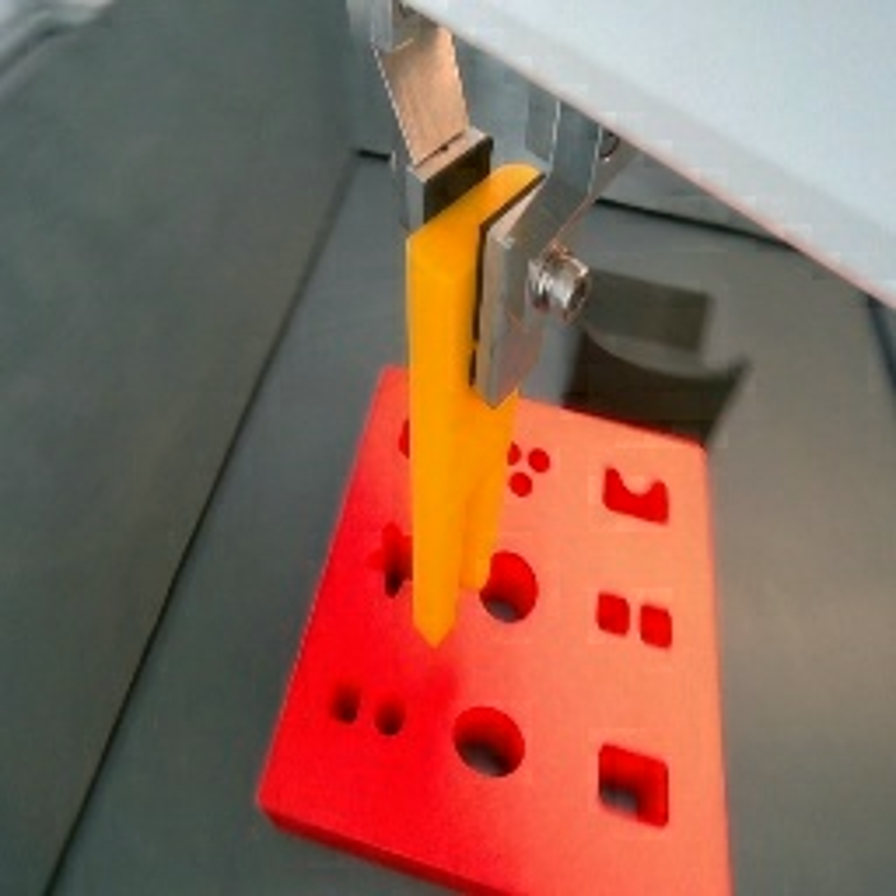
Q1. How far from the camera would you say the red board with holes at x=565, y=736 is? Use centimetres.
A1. 28.8

